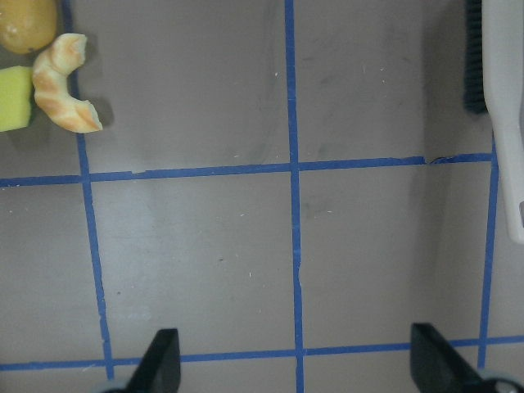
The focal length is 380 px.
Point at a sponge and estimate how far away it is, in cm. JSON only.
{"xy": [15, 78], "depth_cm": 40.4}
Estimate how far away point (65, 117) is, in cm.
41.0
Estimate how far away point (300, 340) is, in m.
0.485
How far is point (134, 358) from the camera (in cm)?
48.5
